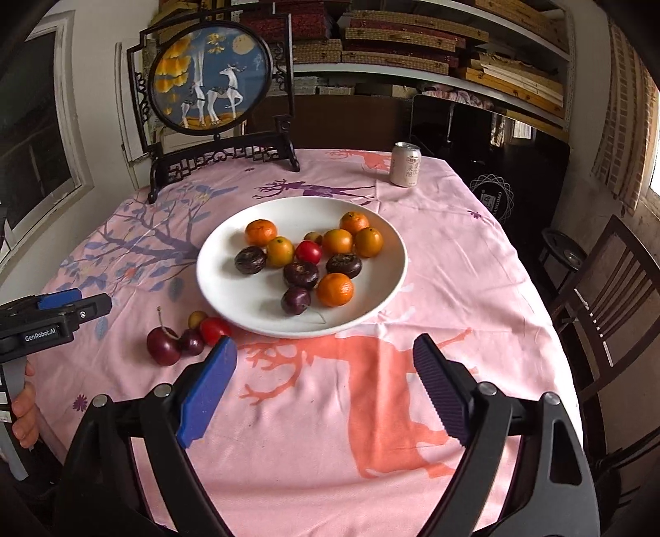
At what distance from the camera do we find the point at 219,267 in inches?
11.88

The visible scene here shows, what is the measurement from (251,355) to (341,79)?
55.10 inches

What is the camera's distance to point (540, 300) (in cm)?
26.0

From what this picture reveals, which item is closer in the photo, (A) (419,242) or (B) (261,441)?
(B) (261,441)

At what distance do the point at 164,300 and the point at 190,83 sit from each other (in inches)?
19.83

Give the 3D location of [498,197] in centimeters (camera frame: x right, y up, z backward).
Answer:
(89.9, 37.7, -106.8)

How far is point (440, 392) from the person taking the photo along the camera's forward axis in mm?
79

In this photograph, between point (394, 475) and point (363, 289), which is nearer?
point (394, 475)

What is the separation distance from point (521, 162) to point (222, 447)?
59.17 inches

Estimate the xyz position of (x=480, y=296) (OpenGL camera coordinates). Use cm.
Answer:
(19.2, -3.4, -27.3)

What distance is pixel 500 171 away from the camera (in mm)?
991

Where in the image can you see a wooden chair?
[610, 289]

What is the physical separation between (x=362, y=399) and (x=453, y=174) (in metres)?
0.614

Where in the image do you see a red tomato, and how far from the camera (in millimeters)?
[308,251], 299 millimeters

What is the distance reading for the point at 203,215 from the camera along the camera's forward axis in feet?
1.398

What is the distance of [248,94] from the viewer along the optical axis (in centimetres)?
48.5

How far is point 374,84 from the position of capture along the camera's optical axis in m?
1.045

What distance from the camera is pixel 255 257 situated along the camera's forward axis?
0.959 ft

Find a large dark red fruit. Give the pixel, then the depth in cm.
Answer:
(163, 345), 19.9 cm

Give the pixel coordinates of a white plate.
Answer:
[222,289]

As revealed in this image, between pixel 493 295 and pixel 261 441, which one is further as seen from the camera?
pixel 493 295

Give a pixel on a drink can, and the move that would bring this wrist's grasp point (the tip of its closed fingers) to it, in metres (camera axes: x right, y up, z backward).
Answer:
[406, 165], offset (0.165, 0.255, -0.351)
